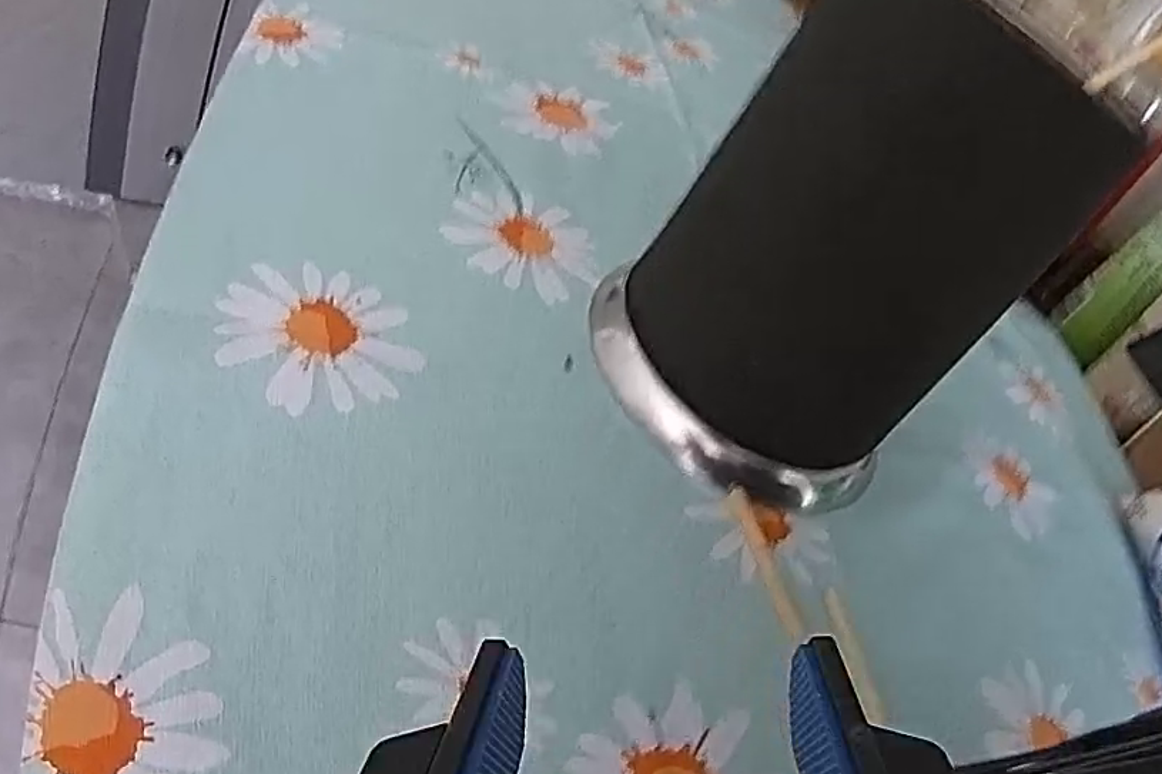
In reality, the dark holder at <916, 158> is 10 cm wide.
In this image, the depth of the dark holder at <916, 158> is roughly 21 cm.
